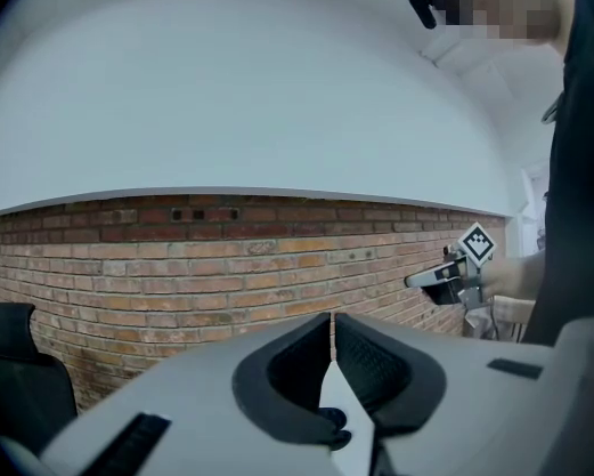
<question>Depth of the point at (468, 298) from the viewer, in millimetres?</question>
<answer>226</answer>
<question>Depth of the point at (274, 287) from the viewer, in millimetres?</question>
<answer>609</answer>
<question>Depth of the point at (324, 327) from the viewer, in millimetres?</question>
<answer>97</answer>
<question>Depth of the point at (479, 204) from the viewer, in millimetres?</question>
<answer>837</answer>
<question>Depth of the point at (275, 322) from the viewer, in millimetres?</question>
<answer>602</answer>
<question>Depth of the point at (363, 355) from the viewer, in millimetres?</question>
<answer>75</answer>
